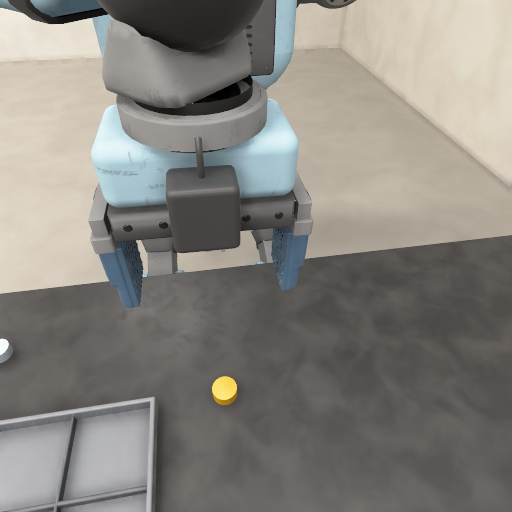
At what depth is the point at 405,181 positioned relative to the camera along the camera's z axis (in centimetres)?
237.7

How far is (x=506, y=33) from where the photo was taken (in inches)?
87.87

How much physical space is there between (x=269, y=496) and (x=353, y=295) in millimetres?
262

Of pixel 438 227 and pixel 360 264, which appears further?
pixel 438 227

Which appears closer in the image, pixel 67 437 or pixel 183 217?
pixel 183 217

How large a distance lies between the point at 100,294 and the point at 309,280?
28.5 cm

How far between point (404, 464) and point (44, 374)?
38.6cm

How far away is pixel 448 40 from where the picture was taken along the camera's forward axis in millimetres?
2731

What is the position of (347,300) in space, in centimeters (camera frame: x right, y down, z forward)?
(12.2, 5.9, 48.9)

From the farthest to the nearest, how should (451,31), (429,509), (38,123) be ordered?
1. (38,123)
2. (451,31)
3. (429,509)

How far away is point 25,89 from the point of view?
3529 mm

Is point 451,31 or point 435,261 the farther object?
point 451,31

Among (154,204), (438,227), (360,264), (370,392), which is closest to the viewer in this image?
(154,204)

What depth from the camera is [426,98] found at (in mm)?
3062

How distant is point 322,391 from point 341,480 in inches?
3.35

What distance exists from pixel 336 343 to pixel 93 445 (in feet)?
0.912

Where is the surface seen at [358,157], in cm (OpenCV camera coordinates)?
(72.6, -69.8, 260.2)

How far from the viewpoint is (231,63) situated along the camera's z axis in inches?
6.53

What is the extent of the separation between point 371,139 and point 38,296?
276.2 cm

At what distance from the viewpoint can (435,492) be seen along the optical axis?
329mm

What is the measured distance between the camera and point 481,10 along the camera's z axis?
2.399m

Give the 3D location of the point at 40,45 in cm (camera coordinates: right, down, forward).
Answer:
(-240.5, -235.0, 410.0)

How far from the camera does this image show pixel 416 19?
3078 millimetres
